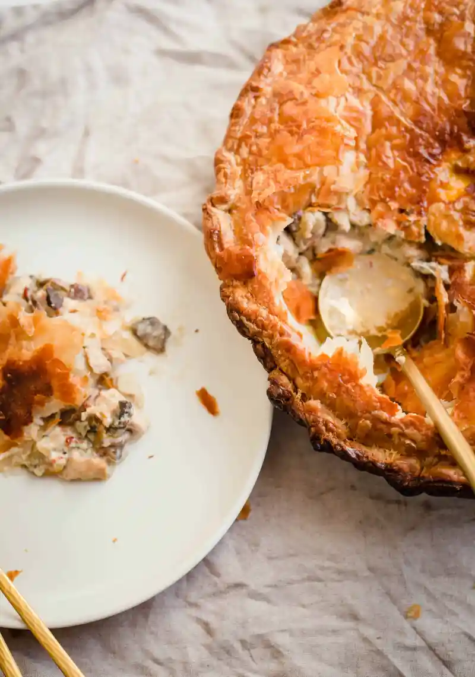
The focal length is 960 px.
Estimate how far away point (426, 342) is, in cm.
53.0
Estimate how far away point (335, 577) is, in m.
0.559
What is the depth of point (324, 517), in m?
0.568
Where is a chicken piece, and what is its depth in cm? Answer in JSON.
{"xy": [85, 469], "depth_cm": 54.2}
